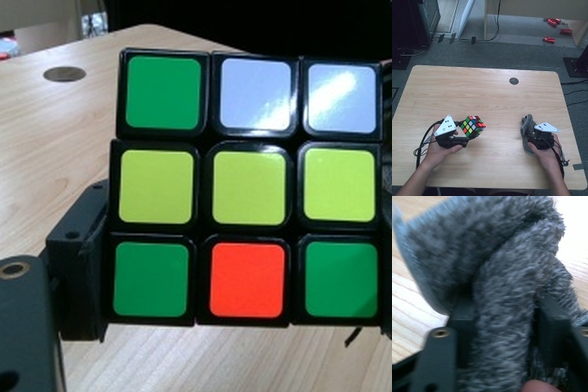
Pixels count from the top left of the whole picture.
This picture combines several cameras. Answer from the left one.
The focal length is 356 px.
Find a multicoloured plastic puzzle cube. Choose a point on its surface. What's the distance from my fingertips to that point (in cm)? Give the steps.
Where the fingertips would meet: at (225, 202), depth: about 11.2 cm
Multicoloured plastic puzzle cube: at (245, 185), depth: about 8.1 cm
Ahead = object depth - fingertip depth = 8.1 - 11.2 = -3.1 cm
Right of the fingertips: about 0.2 cm
Down from the fingertips: about -0.4 cm
Straight-line distance = sqrt(ahead^2 + right^2 + down^2) = sqrt((-3.1)^2 + 0.2^2 + (-0.4)^2) = 3.1 cm
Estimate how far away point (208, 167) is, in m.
0.08
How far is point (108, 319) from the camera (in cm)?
8.0
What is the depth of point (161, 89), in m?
0.08
